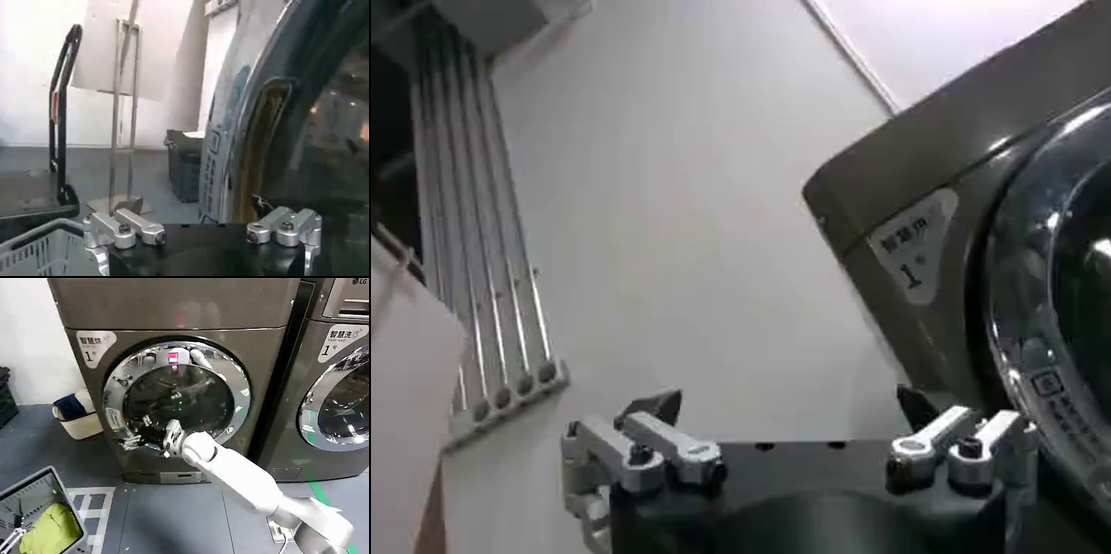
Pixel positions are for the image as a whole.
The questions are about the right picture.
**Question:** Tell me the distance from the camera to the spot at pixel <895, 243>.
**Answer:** ~0.63 metres

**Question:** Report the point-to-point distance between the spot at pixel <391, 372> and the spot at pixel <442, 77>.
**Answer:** ~2.00 metres

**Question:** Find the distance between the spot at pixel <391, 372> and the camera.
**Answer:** ~1.14 metres

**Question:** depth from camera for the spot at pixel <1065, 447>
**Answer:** ~0.45 metres

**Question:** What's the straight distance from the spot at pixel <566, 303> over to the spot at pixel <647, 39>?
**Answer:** ~1.16 metres

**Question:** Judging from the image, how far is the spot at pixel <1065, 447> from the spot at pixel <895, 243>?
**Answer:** ~0.29 metres

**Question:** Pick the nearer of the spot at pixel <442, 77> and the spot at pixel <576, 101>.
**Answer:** The spot at pixel <576, 101>

